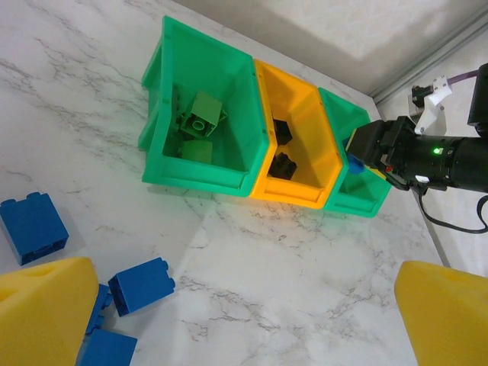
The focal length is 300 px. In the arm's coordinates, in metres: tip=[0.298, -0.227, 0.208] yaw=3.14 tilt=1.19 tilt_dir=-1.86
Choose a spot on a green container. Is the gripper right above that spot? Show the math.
Green container: at (191, 62)
Where the gripper would land: (114, 328)
Gap right in the picture ≈ 0.016 m
Gap up in the picture ≈ 0.295 m
Picture right, in the arm's axes = (cos(yaw), sin(yaw)) = (cos(3.14), sin(3.14)) = (-1.000, 0.002)
Picture up, in the arm's axes = (-sin(yaw), cos(yaw)) = (-0.002, -1.000)
Move = gap right × picture right + gap up × picture up = 0.016 × (-1.000, 0.002) + 0.295 × (-0.002, -1.000) = (-0.017, -0.295) m
New position = tip + move = (0.298, -0.227) + (-0.017, -0.295) = (0.281, -0.522) m
Distance to move = √((-0.017)² + (-0.295)²) = 0.295 m
Lined up (within 0.02 m)? 0.295 ≥ 0.02, so no
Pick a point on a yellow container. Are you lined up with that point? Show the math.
Yellow container: at (290, 99)
Where the gripper would land: (114, 328)
Gap right in the picture ≈ 0.176 m
Gap up in the picture ≈ 0.327 m
Picture right, in the arm's axes = (cos(yaw), sin(yaw)) = (cos(3.14), sin(3.14)) = (-1.000, 0.002)
Picture up, in the arm's axes = (-sin(yaw), cos(yaw)) = (-0.002, -1.000)
Move = gap right × picture right + gap up × picture up = 0.176 × (-1.000, 0.002) + 0.327 × (-0.002, -1.000) = (-0.177, -0.327) m
New position = tip + move = (0.298, -0.227) + (-0.177, -0.327) = (0.121, -0.554) m
Distance to move = √((-0.177)² + (-0.327)²) = 0.372 m
Lined up (within 0.02 m)? 0.372 ≥ 0.02, so no
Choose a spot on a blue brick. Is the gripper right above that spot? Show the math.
Blue brick: at (36, 232)
Where the gripper would land: (114, 328)
Gap right in the picture ≈ -0.067 m
Gap up in the picture ≈ 0.056 m
Picture right, in the arm's axes = (cos(yaw), sin(yaw)) = (cos(3.14), sin(3.14)) = (-1.000, 0.002)
Picture up, in the arm's axes = (-sin(yaw), cos(yaw)) = (-0.002, -1.000)
Move = gap right × picture right + gap up × picture up = -0.067 × (-1.000, 0.002) + 0.056 × (-0.002, -1.000) = (0.067, -0.056) m
New position = tip + move = (0.298, -0.227) + (0.067, -0.056) = (0.365, -0.283) m
Distance to move = √(0.067² + (-0.056)²) = 0.087 m
Lined up (within 0.02 m)? 0.087 ≥ 0.02, so no
